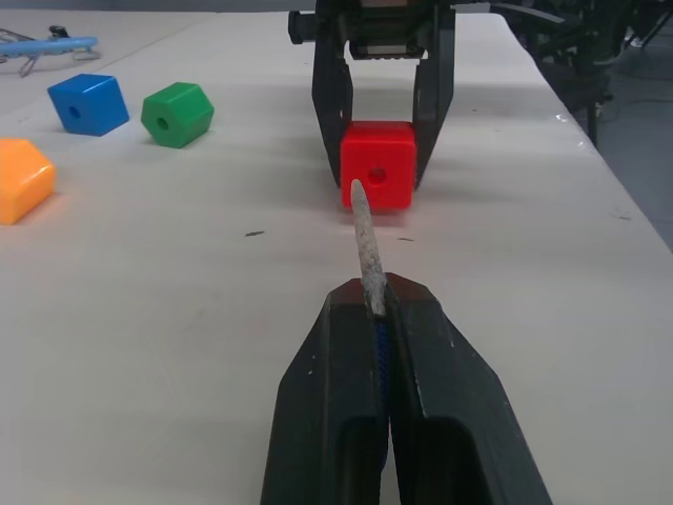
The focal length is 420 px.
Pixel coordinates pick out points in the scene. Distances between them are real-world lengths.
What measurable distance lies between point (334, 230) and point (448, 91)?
7.4cm

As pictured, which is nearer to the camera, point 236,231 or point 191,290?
point 191,290

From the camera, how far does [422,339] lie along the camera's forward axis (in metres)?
0.070

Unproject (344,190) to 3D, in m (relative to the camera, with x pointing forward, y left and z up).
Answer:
(0.172, -0.004, 0.024)

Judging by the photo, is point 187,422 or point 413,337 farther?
point 187,422

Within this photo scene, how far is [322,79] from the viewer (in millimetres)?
178

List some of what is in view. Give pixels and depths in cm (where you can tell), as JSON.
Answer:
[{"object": "red block", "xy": [379, 164], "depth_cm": 16.2}, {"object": "lace", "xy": [367, 245]}]

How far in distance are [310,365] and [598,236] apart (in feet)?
0.498

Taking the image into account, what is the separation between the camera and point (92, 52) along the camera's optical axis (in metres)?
0.410

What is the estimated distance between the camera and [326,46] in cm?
17.9

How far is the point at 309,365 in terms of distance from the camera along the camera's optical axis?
7.0 cm

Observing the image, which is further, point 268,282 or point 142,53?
point 142,53

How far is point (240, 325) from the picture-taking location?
5.37 inches

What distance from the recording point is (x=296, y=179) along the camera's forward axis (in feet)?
0.693

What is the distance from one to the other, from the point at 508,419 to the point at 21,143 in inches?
8.88

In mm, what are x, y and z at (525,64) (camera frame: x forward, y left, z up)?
(357, -164, 161)

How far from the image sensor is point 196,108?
242 millimetres

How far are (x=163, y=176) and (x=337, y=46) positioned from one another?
0.362ft
